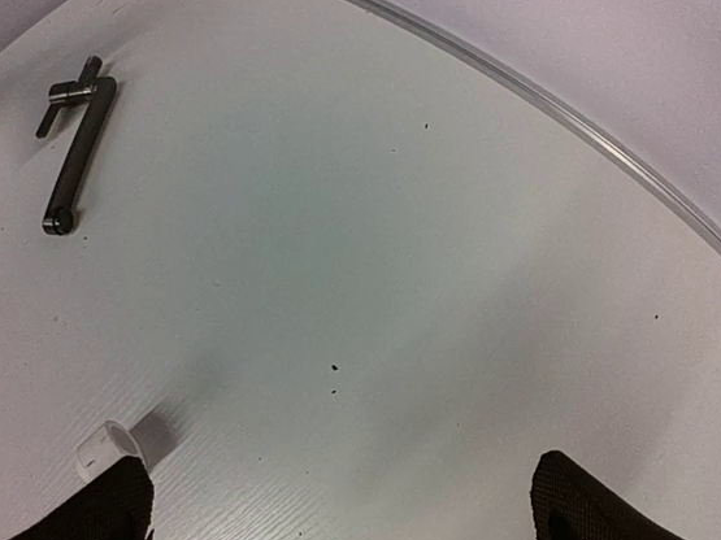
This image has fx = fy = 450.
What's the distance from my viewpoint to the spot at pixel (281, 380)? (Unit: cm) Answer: 30 centimeters
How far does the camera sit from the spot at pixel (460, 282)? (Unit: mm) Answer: 330 millimeters
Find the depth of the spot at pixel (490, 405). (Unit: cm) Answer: 29 centimeters
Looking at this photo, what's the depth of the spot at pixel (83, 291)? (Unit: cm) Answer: 33 centimeters
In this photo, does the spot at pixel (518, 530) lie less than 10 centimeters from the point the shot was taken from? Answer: no
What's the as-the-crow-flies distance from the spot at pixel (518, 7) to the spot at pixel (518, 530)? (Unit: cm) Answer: 46 centimeters
